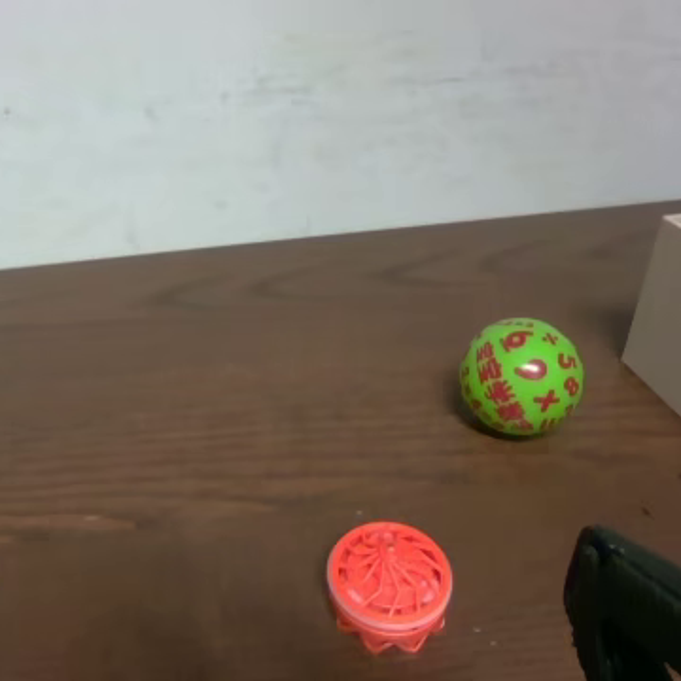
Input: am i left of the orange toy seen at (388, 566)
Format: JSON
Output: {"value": true}
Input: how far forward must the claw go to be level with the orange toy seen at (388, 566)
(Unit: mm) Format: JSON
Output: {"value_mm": 121}
